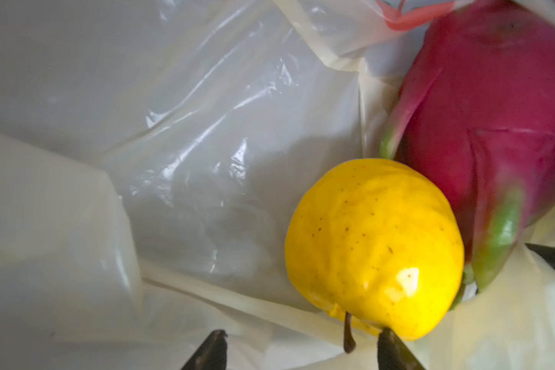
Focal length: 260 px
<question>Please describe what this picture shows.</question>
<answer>A round yellow fruit with a short dark stem rests beside a pinkish-red dragon fruit on pale, translucent plastic, with dark gripper tips visible at the bottom edge.</answer>
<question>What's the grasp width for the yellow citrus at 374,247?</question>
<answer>0.071 m.</answer>
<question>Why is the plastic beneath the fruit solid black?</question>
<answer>The plastic beneath the fruit is not black; it is whitish and translucent.</answer>
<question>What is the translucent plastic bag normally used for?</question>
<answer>Carrying or holding items</answer>
